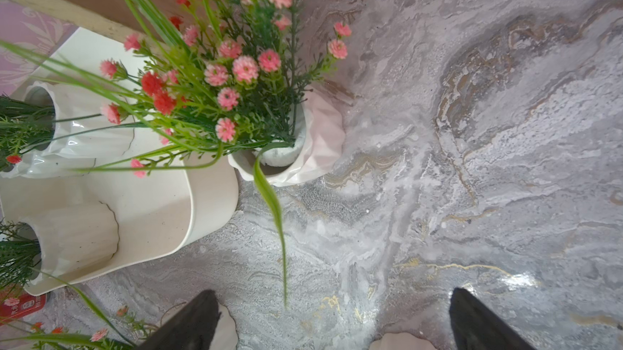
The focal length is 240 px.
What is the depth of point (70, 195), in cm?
41.7
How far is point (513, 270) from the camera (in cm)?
20.5
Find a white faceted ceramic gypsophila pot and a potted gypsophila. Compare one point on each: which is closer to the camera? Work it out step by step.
White faceted ceramic gypsophila pot: pixel (76, 230), depth ≈ 33.0 cm
Potted gypsophila: pixel (223, 96), depth ≈ 11.1 cm
Comparison: 11.1 < 33.0
Answer: potted gypsophila
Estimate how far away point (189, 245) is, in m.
0.331
